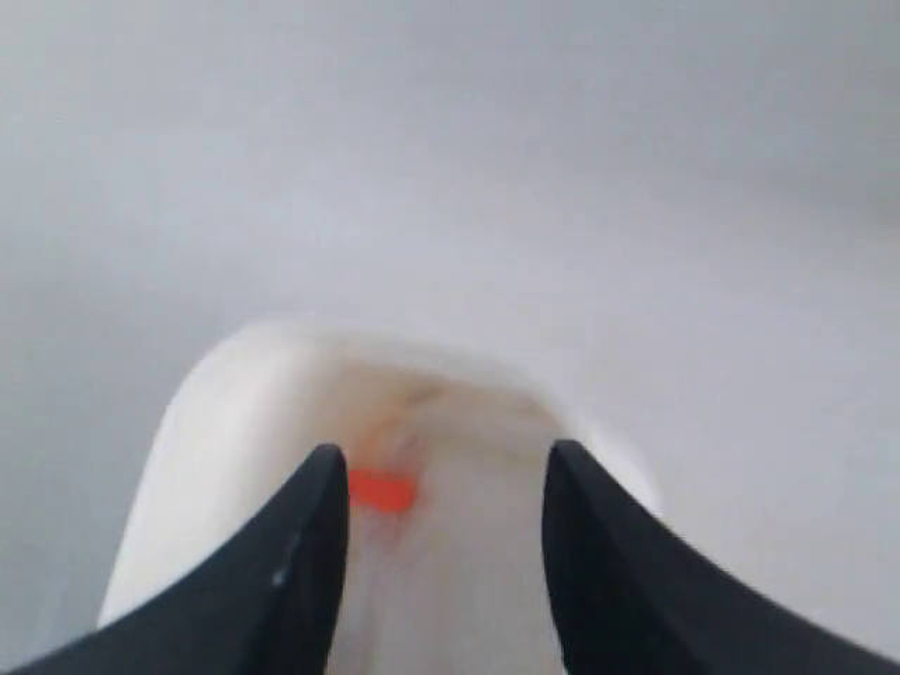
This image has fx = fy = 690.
1. Left or right of the claw is the orange cap?
left
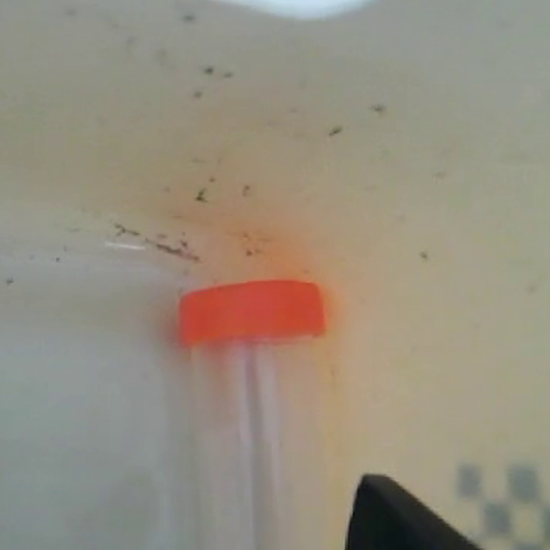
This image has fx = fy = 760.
2. Left or right of the claw is the orange cap at (250,311)?
right
